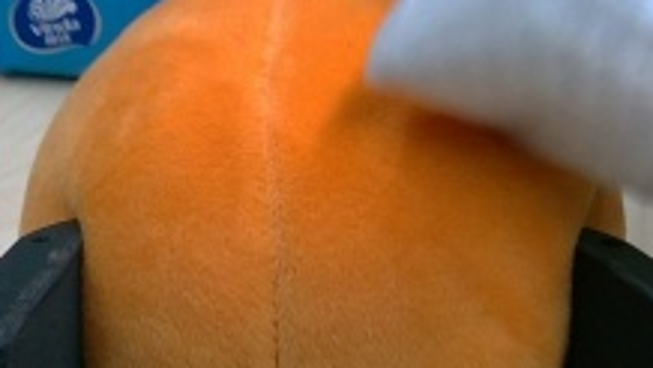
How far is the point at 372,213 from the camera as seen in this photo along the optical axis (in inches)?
2.99

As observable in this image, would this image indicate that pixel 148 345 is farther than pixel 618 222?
No

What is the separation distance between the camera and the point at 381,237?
0.248 feet

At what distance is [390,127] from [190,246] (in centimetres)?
2.8

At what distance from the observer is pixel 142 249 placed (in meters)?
0.076

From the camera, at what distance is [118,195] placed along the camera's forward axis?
7.8cm

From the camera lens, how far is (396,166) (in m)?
0.078

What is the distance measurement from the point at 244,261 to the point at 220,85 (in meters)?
0.023

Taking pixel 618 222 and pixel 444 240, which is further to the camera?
pixel 618 222

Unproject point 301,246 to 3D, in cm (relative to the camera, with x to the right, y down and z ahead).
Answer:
(-0.3, 0.7, 7.4)

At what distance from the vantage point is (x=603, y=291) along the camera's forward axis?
8.5 centimetres

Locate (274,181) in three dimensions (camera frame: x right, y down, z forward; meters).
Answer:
(-0.006, 0.000, 0.075)

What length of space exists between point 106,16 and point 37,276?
20.7 cm

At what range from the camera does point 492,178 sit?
0.081m

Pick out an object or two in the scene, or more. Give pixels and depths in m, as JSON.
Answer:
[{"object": "orange plush ball", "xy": [298, 291], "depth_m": 0.073}]

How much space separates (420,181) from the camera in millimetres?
78
